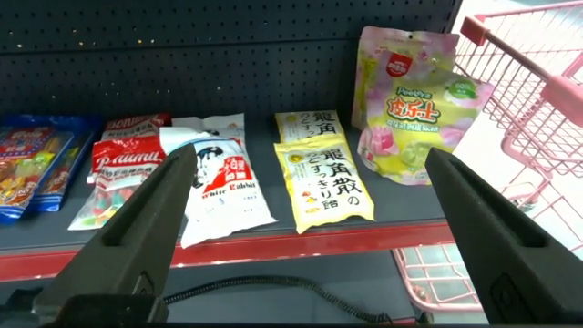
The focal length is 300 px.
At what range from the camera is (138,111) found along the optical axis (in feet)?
1.802

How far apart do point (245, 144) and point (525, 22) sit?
1.795ft

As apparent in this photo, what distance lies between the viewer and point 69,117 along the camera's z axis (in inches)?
20.55

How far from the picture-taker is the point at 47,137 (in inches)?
19.40

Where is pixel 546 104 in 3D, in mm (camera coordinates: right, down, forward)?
(319, -81, 371)

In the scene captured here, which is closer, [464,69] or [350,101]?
[464,69]

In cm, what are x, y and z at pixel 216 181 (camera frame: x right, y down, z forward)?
(-10.6, 1.8, 41.9)

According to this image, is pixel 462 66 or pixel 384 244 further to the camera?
pixel 462 66

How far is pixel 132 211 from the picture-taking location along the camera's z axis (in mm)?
90

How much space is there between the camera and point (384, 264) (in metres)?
0.743

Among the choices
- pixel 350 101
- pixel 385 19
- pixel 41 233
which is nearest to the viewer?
pixel 41 233

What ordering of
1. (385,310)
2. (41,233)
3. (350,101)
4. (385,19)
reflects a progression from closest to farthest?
(41,233) < (385,19) < (350,101) < (385,310)

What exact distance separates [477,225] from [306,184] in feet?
1.172

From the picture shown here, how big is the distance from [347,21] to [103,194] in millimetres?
455

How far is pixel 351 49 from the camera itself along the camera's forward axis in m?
0.508

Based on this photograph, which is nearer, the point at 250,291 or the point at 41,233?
the point at 41,233

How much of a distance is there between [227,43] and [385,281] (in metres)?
0.627

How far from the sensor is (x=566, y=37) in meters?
0.544

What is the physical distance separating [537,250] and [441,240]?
0.416 m

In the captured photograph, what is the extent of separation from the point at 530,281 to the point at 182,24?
0.506 m

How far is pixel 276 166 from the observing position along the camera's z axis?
0.494m

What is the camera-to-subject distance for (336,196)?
0.434 meters

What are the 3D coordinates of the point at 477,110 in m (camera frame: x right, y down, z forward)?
(0.240, -0.075, 0.383)
